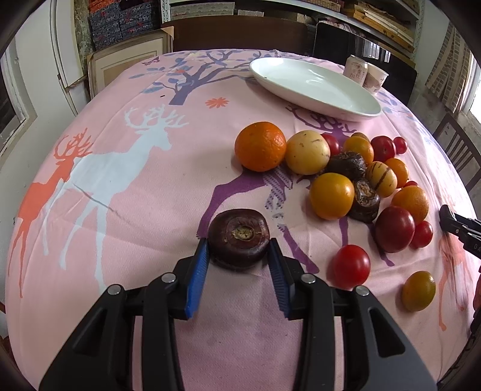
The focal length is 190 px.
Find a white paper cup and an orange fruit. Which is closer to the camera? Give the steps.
White paper cup: pixel (376, 83), depth ≈ 32.5 cm
Orange fruit: pixel (259, 148), depth ≈ 14.2 cm
Compare the depths: 14.2 < 32.5
Closer: orange fruit
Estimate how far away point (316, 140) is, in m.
0.14
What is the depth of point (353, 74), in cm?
33.1
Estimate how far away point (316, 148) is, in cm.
14.2
